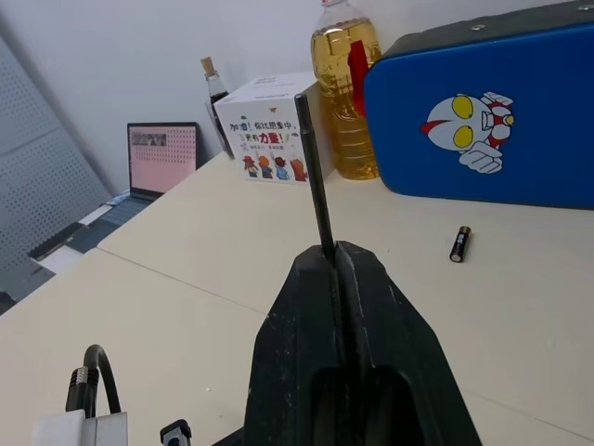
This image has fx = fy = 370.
Based on this photo, what's the distance between the spot at 518,157 and the spot at 479,143? (in cm) Answer: 4.1 cm
Based on this photo, what's the distance between the spot at 352,270 and the spot at 144,177? (in cm) Answer: 112.4 cm
Based on this photo, what's the distance between the spot at 264,141 and the spot at 417,27? (in cm) Answer: 26.9 cm
Can you tell how far the spot at 479,143 is from the camera? (in cm) Answer: 39.1 cm
Pick the nearer of the spot at 352,270 and the spot at 417,27. Answer: the spot at 352,270
camera to the spot at 144,177 distance pls
(in cm) Answer: 109.4 cm
